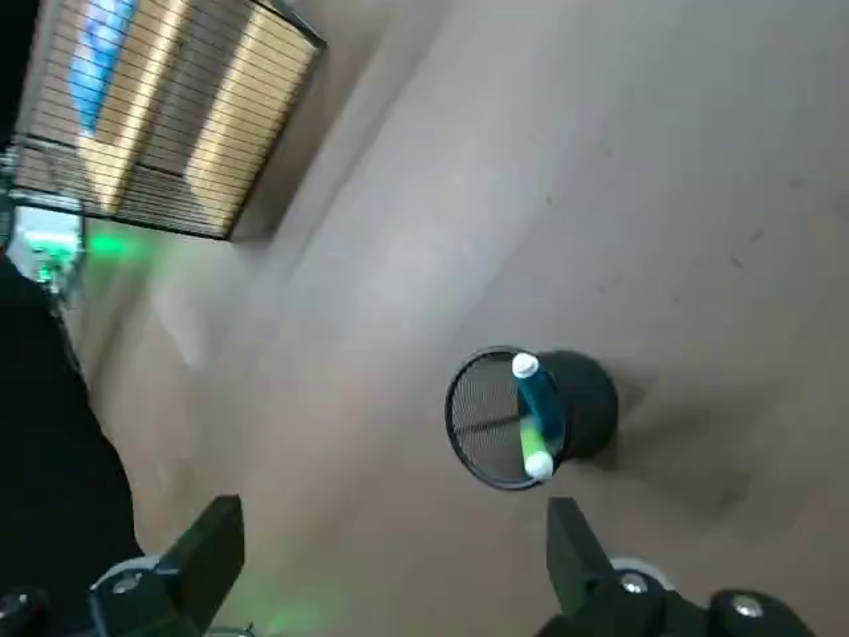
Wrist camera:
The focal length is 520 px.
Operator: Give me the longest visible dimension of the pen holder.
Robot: About 125 millimeters
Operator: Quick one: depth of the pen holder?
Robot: About 334 millimeters
